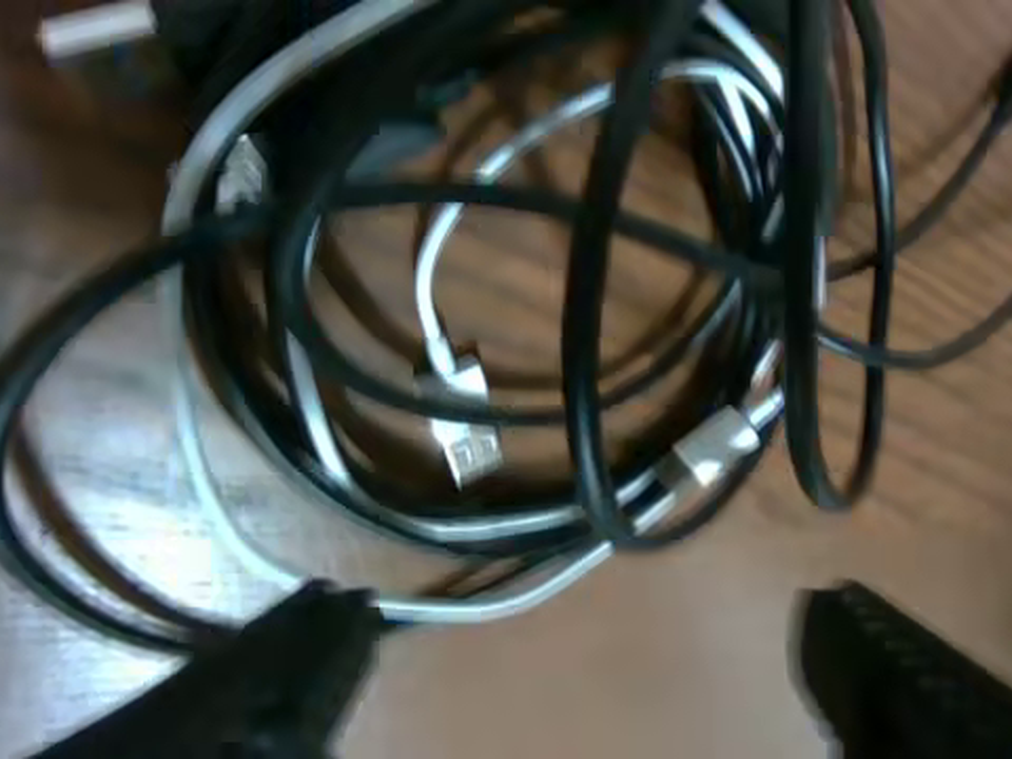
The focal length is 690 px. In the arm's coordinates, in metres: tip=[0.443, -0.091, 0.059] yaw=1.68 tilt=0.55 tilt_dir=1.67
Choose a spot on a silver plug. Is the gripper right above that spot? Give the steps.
Silver plug: pixel (719, 441)
Spot straight below the gripper: (424, 426)
Offset right in the image ≈ 0.069 m
Offset up in the image ≈ -0.017 m
Image right, in the arm's axes = (cos(yaw), sin(yaw)) = (cos(1.68), sin(1.68)) = (-0.109, 0.994)
Image up, in the arm's axes = (-sin(yaw), cos(yaw)) = (-0.994, -0.109)
Move = offset right * image right + offset up * image up = 0.069 * (-0.109, 0.994) + (-0.017) * (-0.994, -0.109) = (0.009, 0.070) m
Goal = tip + move = (0.443, -0.091) + (0.009, 0.070) = (0.452, -0.021) m
Length of the move = sqrt(0.009^2 + 0.070^2) = 0.071 m
Lined up (within 0.02 m)? 0.071 >= 0.02, so no
